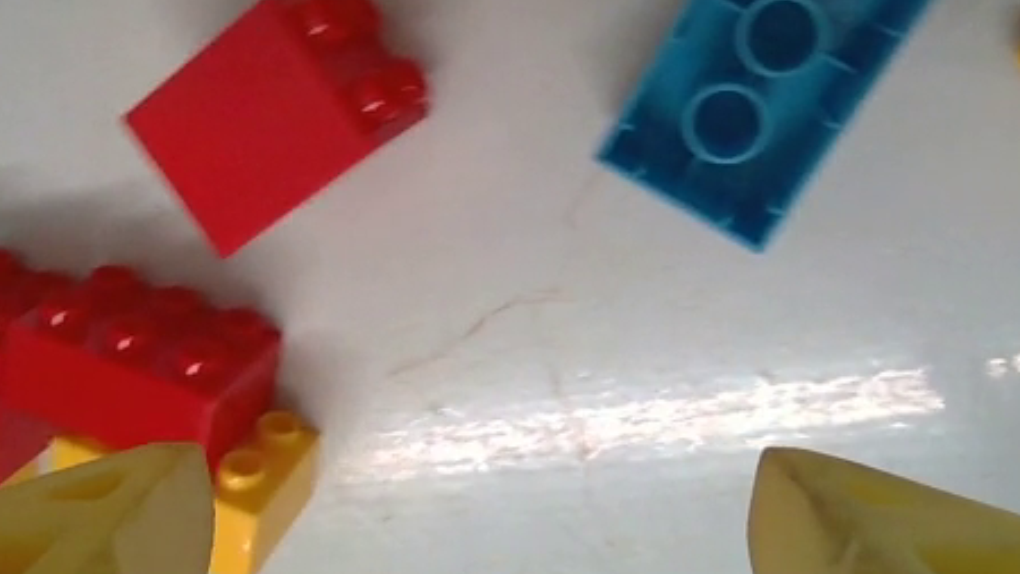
In the picture, would the red brick at pixel (275, 110) be moved right or left to get to the long blue brick at pixel (796, 21)?
A. left B. right
Answer: B
Is the 1.8 centimetres finger gap wide enough to fit the red brick at pixel (275, 110)?
A. Yes B. No
Answer: B
Given the red brick at pixel (275, 110), is the long blue brick at pixel (796, 21) down or up from it in the picture?
A. up B. down
Answer: A
